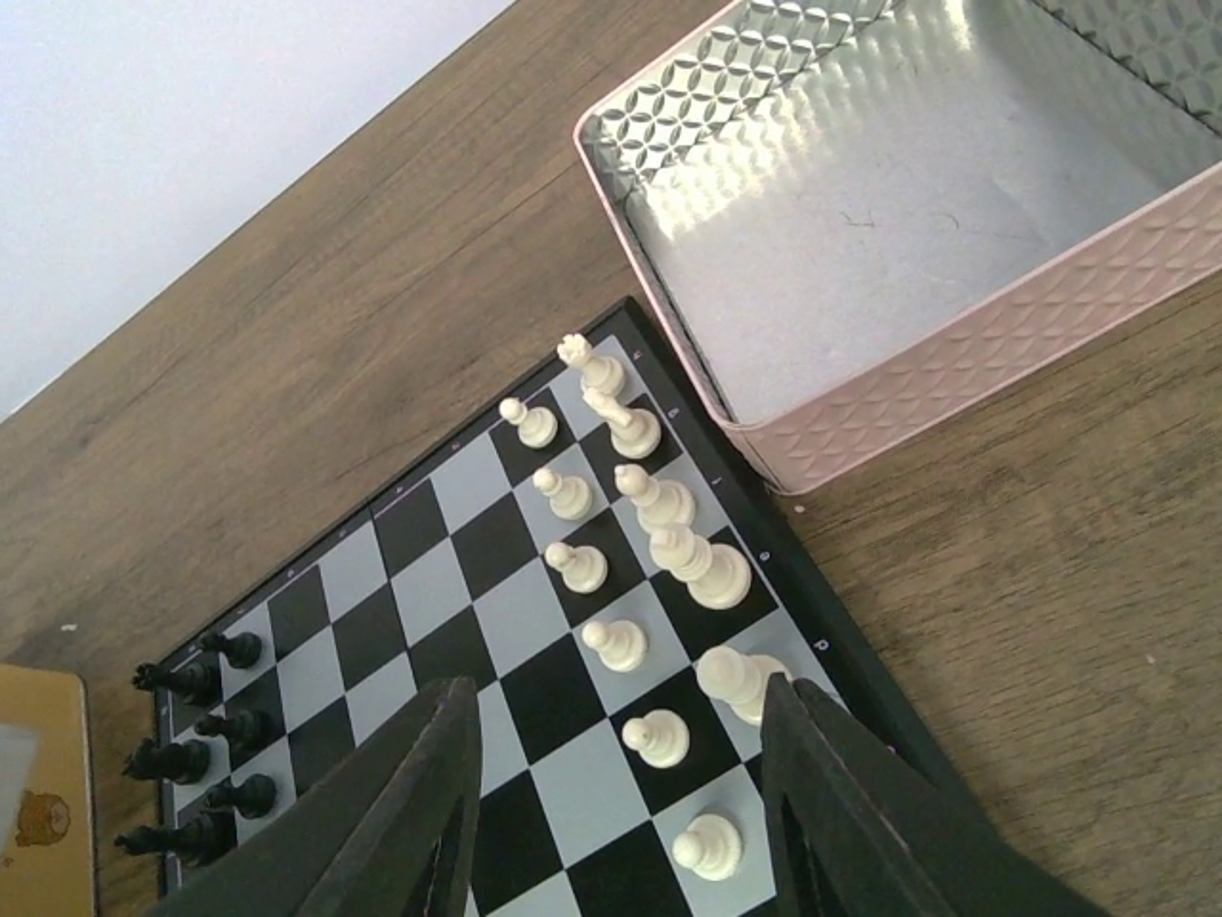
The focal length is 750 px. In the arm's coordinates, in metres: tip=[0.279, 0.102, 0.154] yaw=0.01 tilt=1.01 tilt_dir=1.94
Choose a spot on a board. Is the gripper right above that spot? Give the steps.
Board: at (430, 583)
Going straight down, the gripper lands at: (862, 789)
Gap right in the image ≈ -0.146 m
Gap up in the image ≈ 0.074 m
Image right, in the arm's axes = (cos(yaw), sin(yaw)) = (cos(0.01), sin(0.01)) = (1.000, 0.010)
Image up, in the arm's axes = (-sin(yaw), cos(yaw)) = (-0.010, 1.000)
Move = gap right × image right + gap up × image up = -0.146 × (1.000, 0.010) + 0.074 × (-0.010, 1.000) = (-0.147, 0.073) m
Target = tip + move = (0.279, 0.102) + (-0.147, 0.073) = (0.132, 0.175) m
Distance to move = √((-0.147)² + 0.073²) = 0.164 m
Lined up (within 0.02 m)? 0.164 ≥ 0.02, so no
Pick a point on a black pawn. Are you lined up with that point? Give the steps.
Black pawn: at (252, 797)
Going straight down, the gripper lands at: (862, 789)
Gap right in the image ≈ -0.215 m
Gap up in the image ≈ -0.001 m
Image right, in the arm's axes = (cos(yaw), sin(yaw)) = (cos(0.01), sin(0.01)) = (1.000, 0.010)
Image up, in the arm's axes = (-sin(yaw), cos(yaw)) = (-0.010, 1.000)
Move = gap right × image right + gap up × image up = -0.215 × (1.000, 0.010) + (-0.001) × (-0.010, 1.000) = (-0.215, -0.003) m
Target = tip + move = (0.279, 0.102) + (-0.215, -0.003) = (0.064, 0.099) m
Distance to move = √((-0.215)² + (-0.003)²) = 0.215 m
Lined up (within 0.02 m)? 0.215 ≥ 0.02, so no
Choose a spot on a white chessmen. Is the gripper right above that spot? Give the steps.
White chessmen: at (537, 425)
Going straight down, the gripper lands at: (862, 789)
Gap right in the image ≈ -0.096 m
Gap up in the image ≈ 0.128 m
Image right, in the arm's axes = (cos(yaw), sin(yaw)) = (cos(0.01), sin(0.01)) = (1.000, 0.010)
Image up, in the arm's axes = (-sin(yaw), cos(yaw)) = (-0.010, 1.000)
Move = gap right × image right + gap up × image up = -0.096 × (1.000, 0.010) + 0.128 × (-0.010, 1.000) = (-0.097, 0.127) m
Target = tip + move = (0.279, 0.102) + (-0.097, 0.127) = (0.182, 0.229) m
Distance to move = √((-0.097)² + 0.127²) = 0.160 m
Lined up (within 0.02 m)? 0.160 ≥ 0.02, so no
